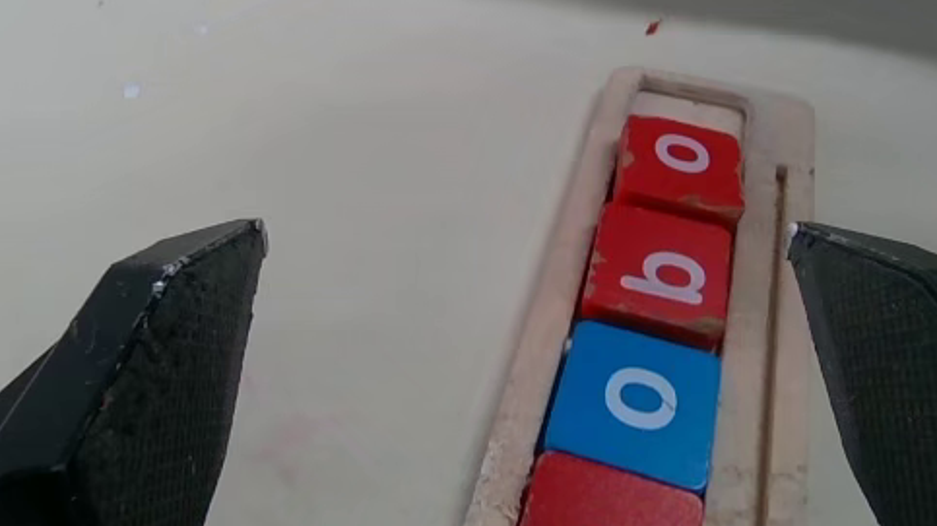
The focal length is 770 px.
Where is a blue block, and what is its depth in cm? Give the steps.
Pixel: (637, 394)
Endpoints: (560, 383), (714, 425)
Size in pixels = √((714 − 560)² + (425 − 383)²) = 160 px
Actual size ≈ 3.0 cm
Distance from the camera = focal length × actual size ÷ size in pixels = 770 × 3.0 ÷ 160 = 14.4 cm
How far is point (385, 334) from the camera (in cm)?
17.8
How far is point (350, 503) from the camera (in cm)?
15.0
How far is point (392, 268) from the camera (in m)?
0.191
